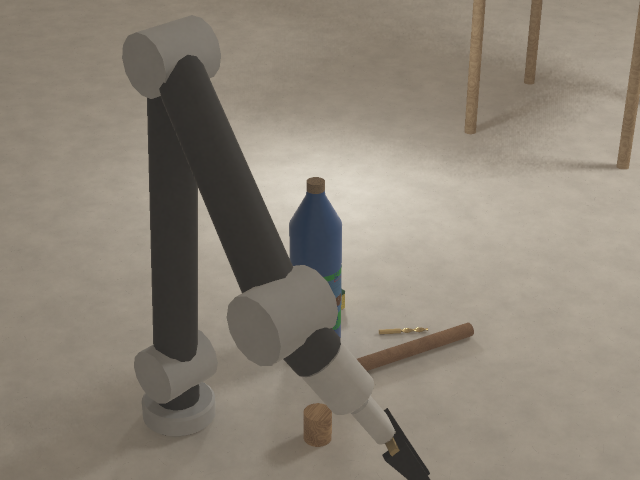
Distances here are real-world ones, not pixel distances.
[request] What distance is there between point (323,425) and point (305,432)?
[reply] Approx. 0.04 m
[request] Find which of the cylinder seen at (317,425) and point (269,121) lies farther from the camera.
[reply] Point (269,121)
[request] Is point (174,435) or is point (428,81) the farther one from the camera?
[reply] Point (428,81)
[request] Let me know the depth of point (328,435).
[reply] Approx. 1.77 m
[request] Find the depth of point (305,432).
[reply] Approx. 1.77 m
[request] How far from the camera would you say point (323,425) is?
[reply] Approx. 1.75 m
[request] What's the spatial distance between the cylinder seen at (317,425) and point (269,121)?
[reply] Approx. 1.26 m
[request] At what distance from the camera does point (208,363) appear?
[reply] Approx. 1.78 m
